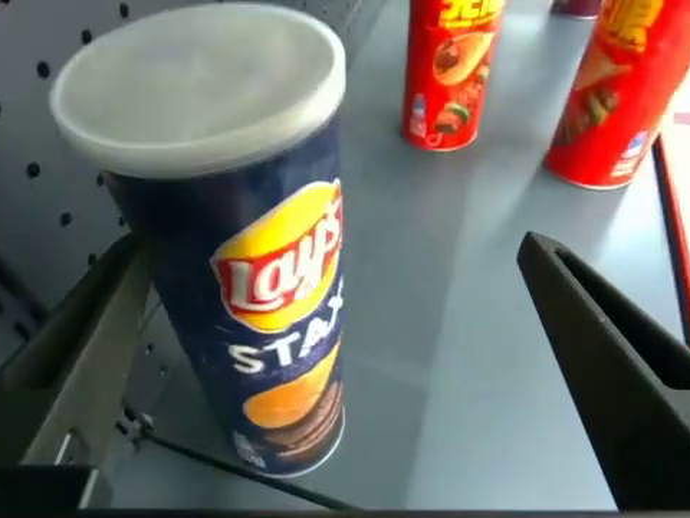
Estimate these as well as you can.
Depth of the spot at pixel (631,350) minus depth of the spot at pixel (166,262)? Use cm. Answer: Roughly -3.1 centimeters
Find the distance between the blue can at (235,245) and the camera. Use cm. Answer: Roughly 11.4 centimeters
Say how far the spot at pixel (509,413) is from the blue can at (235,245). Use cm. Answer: Roughly 21.8 centimeters
